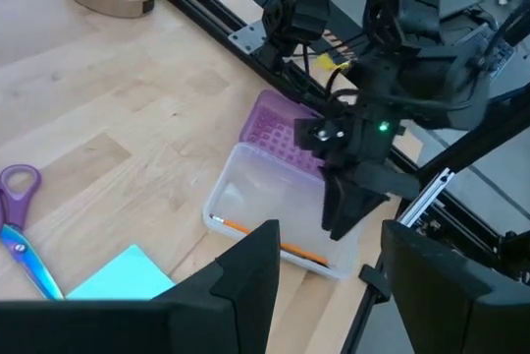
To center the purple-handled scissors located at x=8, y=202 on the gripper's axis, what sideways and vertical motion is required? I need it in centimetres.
left by 31.6 centimetres, down by 7.7 centimetres
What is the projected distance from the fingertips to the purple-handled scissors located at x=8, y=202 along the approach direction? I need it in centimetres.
19.9 centimetres
